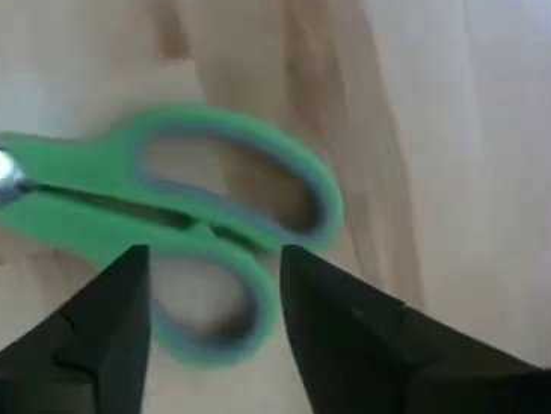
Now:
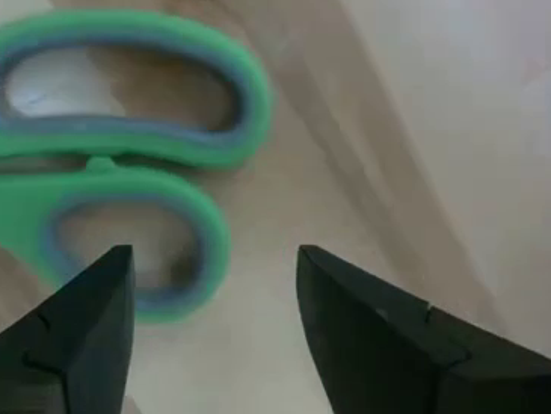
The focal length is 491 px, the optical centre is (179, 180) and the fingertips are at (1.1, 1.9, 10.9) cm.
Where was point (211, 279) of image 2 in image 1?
[256, 341]
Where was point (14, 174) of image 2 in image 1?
[128, 216]
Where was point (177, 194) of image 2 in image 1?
[248, 267]
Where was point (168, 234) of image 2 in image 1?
[228, 296]
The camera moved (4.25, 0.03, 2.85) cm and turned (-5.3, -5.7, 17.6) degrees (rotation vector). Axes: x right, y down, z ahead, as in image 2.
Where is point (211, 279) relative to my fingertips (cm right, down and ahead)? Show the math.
In image 1: (256, 341)
Lens distortion: small
With the camera's turn undone = (256, 341) rotated by (5.3, 5.7, -17.6) degrees = (343, 258)
Parallax in x = 343 - 211 = 132 px
Pixels from centre = 343 - 179 = 164 px
Depth = (focal length * move right - pixels from centre * move ahead) / parallax = (491 * 4.25 - 164 * 2.85) / 132 = (2086.75 - 467.4) / 132 = 1619.35 / 132 = 12.3 cm
Right of the camera = (x - centre x) * depth / focal length = (211 - 179) * 12.3 / 491 = 0.8 cm
Down from the camera = (y - centre y) * depth / focal length = (279 - 180) * 12.3 / 491 = 2.5 cm
From the fingertips = (right, down, depth) - fingertips = (0.8, 2.5, 12.3) - (1.1, 1.9, 10.9) = (-0.3, 0.6, 1.4) cm
Would closing now pinch that exact spot? maybe
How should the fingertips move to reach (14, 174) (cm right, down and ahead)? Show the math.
In image 1: (128, 216)
Lens distortion: small
With the camera's turn undone = (128, 216) rotated by (5.3, 5.7, -17.6) degrees = (183, 177)
Parallax in x = 183 - 14 = 169 px
Pixels from centre = 183 - 179 = 4 px
Depth = (focal length * move right - pixels from centre * move ahead) / parallax = (491 * 4.25 - 4 * 2.85) / 169 = (2086.75 - 11.4) / 169 = 2075.35 / 169 = 12.3 cm
Right of the camera = (x - centre x) * depth / focal length = (14 - 179) * 12.3 / 491 = -4.1 cm
Down from the camera = (y - centre y) * depth / focal length = (174 - 180) * 12.3 / 491 = -0.2 cm
From the fingertips = (right, down, depth) - fingertips = (-4.1, -0.2, 12.3) - (1.1, 1.9, 10.9) = (-5.2, -2.1, 1.4) cm
Would closing now pinch that exact spot? no
